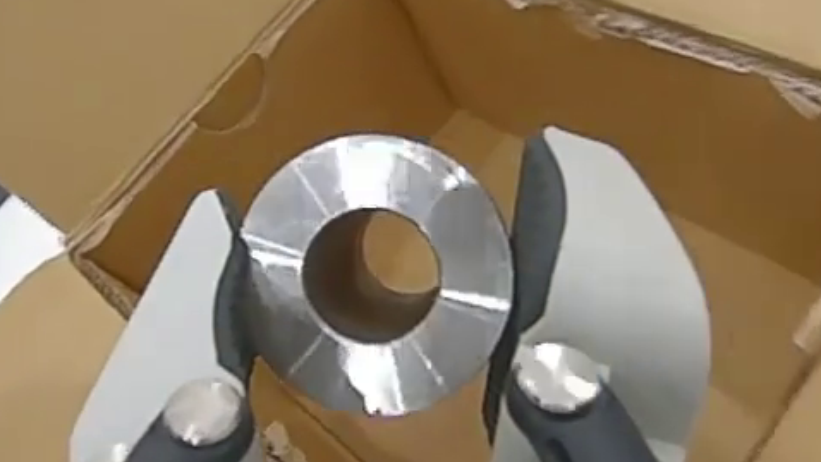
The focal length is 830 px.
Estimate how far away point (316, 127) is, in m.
0.474
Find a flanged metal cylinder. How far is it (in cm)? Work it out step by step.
Pixel: (419, 323)
Endpoints: (368, 134), (390, 415)
Span in the image = √((390 − 368)² + (415 − 134)²) = 282 px
Actual span ≈ 3.7 cm
Distance = focal length × actual span ÷ span in the image = 830 × 3.7 ÷ 282 = 10.9 cm
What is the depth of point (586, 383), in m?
0.085
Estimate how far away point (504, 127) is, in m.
0.519
